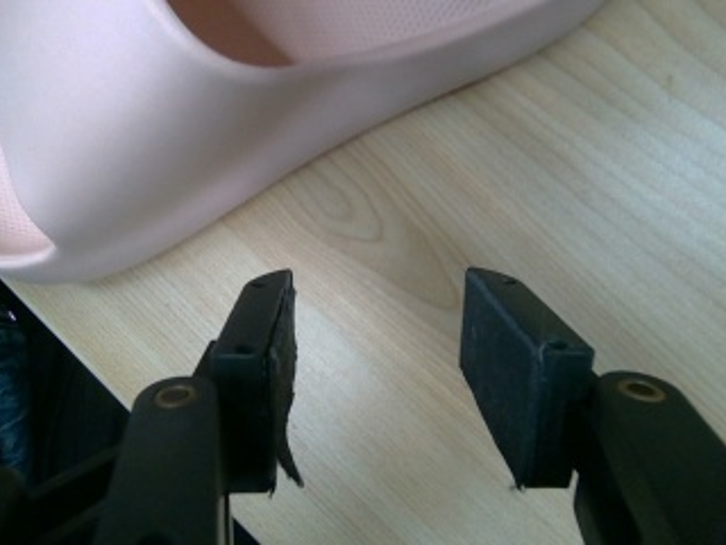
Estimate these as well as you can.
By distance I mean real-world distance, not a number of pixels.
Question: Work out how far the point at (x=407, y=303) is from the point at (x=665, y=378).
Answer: That's roughly 8.9 cm.

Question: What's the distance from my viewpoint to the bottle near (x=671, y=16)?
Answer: I can't see the bottle here.

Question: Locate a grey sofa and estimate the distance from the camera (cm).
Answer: No grey sofa in view, so I can't say.

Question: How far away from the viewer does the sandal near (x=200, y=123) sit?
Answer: About 11.7 cm from the camera.

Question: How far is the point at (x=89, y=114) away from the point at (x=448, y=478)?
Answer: approx 15.9 cm

